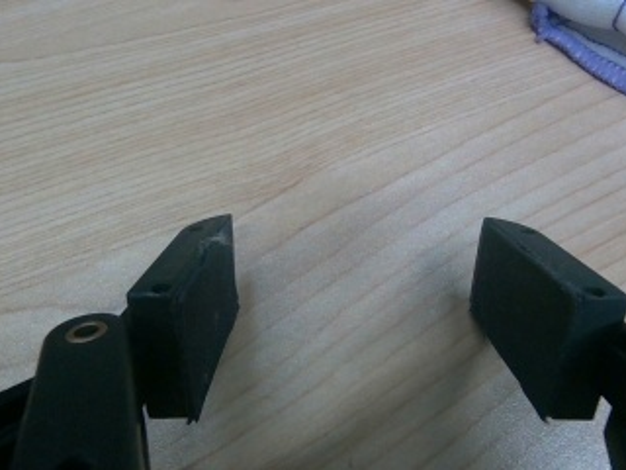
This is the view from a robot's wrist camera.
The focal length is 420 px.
Taking depth into account, the spot at pixel (445, 363) and the spot at pixel (6, 34) are 0.184 m apart.
The distance from the camera to the spot at pixel (132, 187) comes out to 0.121 m.
The distance from the camera to the spot at pixel (445, 363) comes out to 0.097 m.
